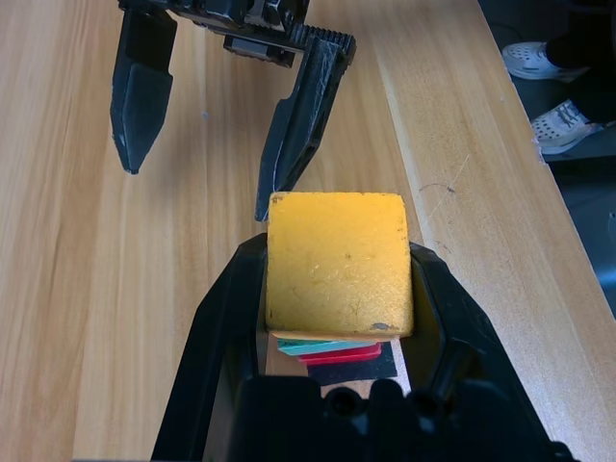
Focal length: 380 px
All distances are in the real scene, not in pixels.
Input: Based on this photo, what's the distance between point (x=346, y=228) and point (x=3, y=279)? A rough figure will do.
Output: My estimate is 11 inches.
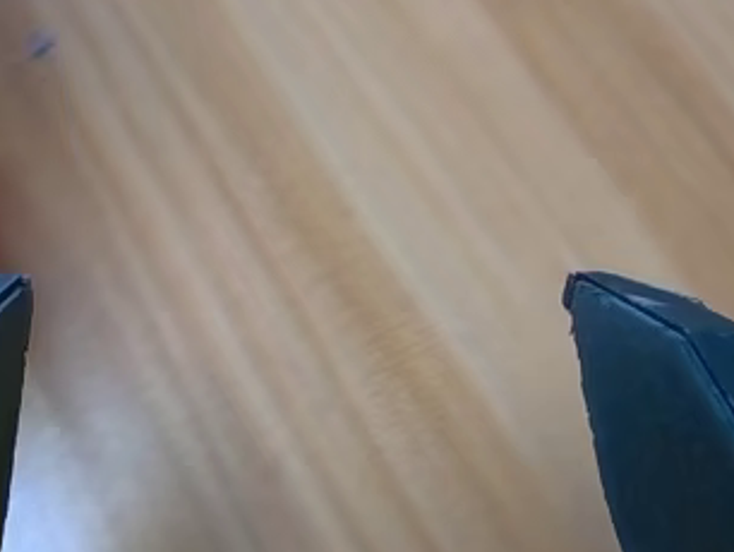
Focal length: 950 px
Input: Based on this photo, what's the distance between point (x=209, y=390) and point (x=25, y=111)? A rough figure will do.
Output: My estimate is 3 inches.
